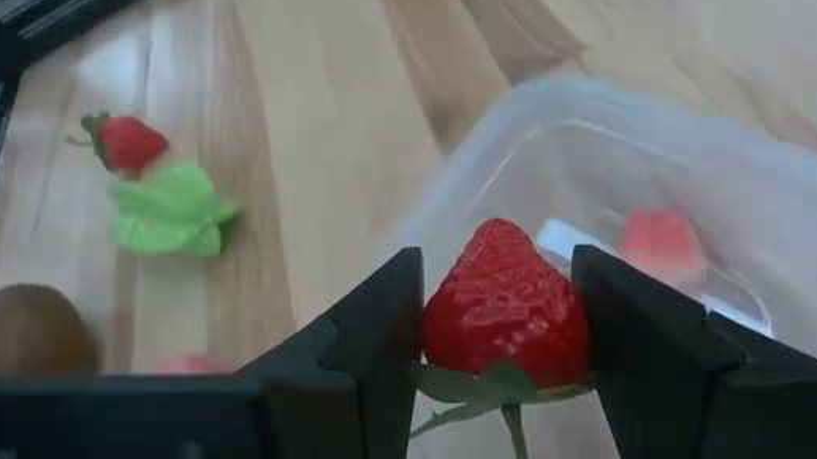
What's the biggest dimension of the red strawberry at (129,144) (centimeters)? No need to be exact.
~4 cm

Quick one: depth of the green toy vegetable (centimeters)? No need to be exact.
~24 cm

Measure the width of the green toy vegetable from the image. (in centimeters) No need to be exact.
~6 cm

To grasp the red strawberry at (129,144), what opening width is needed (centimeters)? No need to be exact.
~3 cm

